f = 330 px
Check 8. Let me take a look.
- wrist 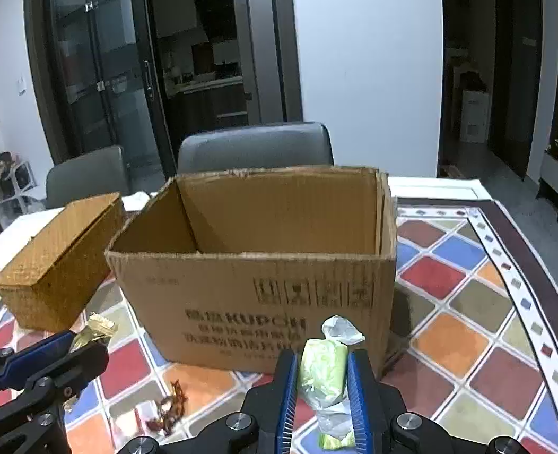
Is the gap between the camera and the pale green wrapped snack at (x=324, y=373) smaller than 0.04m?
no

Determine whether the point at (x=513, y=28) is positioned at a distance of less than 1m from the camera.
no

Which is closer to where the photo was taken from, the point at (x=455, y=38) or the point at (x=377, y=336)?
the point at (x=377, y=336)

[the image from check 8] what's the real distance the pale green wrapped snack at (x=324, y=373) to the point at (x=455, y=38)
approx. 4.09m

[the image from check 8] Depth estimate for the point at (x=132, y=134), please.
approx. 1.67m

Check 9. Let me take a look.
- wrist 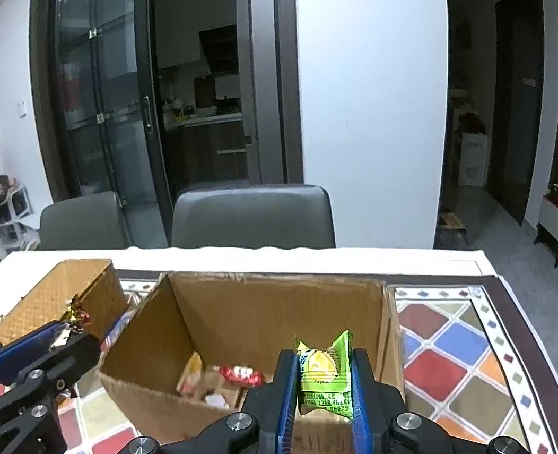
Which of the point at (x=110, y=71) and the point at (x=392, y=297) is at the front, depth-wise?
the point at (x=392, y=297)

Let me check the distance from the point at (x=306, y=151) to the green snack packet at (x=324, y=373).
approx. 1.29m

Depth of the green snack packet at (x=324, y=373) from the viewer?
approx. 0.10m

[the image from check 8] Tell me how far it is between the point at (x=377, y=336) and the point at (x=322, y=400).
approx. 0.14m

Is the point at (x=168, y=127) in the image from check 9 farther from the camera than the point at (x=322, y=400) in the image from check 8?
yes

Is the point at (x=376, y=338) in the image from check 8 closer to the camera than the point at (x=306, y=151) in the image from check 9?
yes

